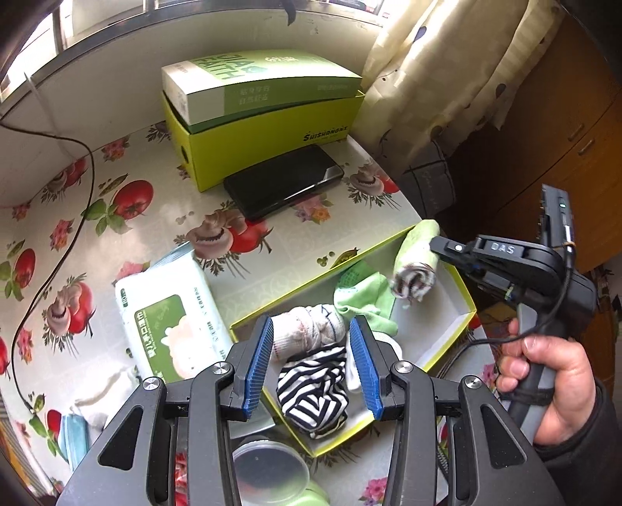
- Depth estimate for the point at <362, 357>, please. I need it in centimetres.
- 9.5 cm
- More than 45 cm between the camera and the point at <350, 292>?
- No
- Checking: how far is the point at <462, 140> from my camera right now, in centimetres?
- 62.9 cm
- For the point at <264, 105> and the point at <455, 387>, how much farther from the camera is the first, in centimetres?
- 15.5 cm
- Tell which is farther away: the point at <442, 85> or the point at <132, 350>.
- The point at <442, 85>
